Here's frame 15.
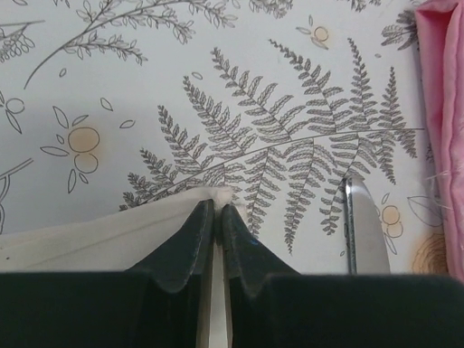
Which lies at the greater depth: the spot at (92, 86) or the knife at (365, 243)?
knife at (365, 243)
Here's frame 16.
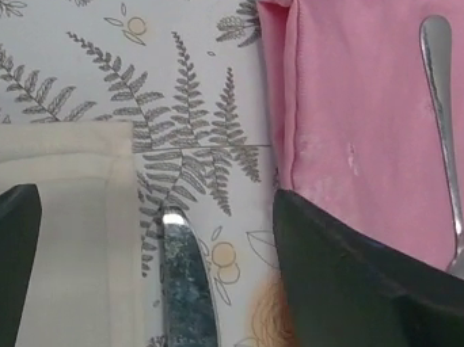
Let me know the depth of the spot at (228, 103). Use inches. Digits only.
8.9
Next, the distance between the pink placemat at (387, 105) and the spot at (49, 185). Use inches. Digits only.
6.0
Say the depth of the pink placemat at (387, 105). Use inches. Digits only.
9.8
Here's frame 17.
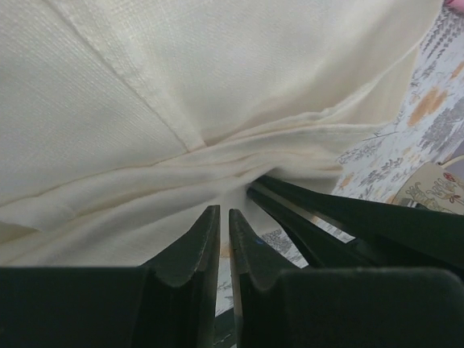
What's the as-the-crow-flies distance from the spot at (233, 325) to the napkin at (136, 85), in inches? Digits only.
13.4
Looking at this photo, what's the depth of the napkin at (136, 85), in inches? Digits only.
4.4
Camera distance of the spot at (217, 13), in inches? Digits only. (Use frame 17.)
4.7
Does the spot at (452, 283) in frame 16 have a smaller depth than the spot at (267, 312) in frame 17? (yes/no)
No
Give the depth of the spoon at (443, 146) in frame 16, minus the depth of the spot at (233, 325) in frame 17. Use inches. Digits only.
-4.3
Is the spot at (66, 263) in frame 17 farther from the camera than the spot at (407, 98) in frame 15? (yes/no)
No
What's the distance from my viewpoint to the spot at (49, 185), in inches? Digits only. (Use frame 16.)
7.6
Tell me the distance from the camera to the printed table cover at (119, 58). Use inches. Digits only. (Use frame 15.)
6.0
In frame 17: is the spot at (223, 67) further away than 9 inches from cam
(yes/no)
No
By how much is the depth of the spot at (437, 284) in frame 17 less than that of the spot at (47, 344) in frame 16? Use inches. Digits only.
6.3
